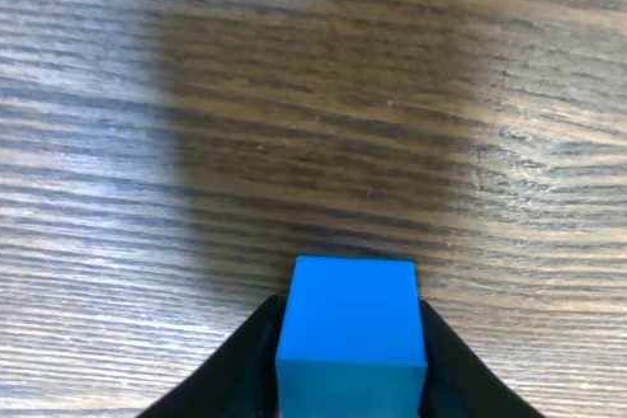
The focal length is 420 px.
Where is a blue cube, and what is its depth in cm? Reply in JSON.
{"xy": [350, 355], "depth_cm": 7.0}
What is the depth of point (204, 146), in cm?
7.9
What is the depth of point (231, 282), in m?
0.10
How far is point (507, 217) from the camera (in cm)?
8.5
